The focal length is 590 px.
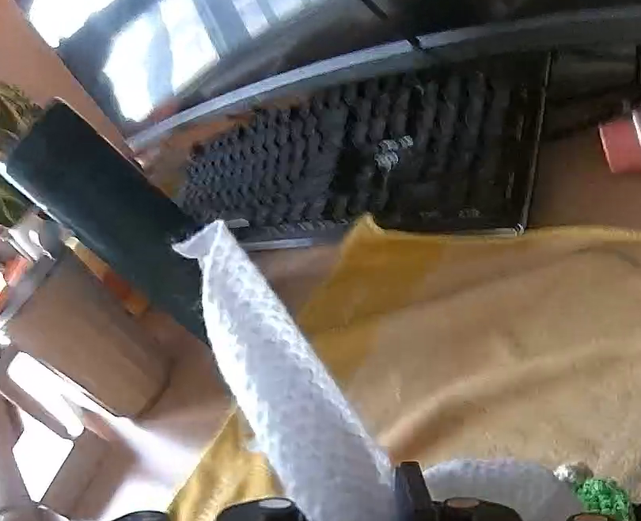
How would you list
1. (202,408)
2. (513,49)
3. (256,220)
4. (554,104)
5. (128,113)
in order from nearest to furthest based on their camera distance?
(513,49) < (554,104) < (202,408) < (256,220) < (128,113)

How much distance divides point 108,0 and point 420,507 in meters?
0.55

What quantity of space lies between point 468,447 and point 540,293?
0.269ft

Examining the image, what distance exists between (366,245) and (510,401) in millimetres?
155

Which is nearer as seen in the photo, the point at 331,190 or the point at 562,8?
the point at 562,8

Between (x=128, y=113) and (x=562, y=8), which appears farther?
(x=128, y=113)

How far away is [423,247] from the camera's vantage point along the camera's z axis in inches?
13.24

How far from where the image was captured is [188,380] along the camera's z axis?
1.414 feet

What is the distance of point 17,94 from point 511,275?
107.9 centimetres

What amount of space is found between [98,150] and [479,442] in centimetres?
28.5

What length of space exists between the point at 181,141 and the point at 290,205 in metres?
0.27

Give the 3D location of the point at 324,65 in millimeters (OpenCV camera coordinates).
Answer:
(1, -132, 384)

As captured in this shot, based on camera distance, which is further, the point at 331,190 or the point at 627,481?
the point at 331,190

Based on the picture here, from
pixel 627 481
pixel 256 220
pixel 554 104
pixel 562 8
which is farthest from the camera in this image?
pixel 256 220

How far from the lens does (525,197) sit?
0.970 ft

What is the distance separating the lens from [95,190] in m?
0.36

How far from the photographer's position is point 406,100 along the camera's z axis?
0.38 meters

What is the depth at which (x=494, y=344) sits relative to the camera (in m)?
0.26

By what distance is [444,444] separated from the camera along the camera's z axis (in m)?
0.24

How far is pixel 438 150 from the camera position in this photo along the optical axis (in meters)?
0.34

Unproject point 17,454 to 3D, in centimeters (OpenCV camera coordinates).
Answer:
(-30.7, 18.2, 51.1)

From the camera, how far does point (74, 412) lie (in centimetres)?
47.0

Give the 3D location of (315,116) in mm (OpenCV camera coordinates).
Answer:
(-5, -113, 456)
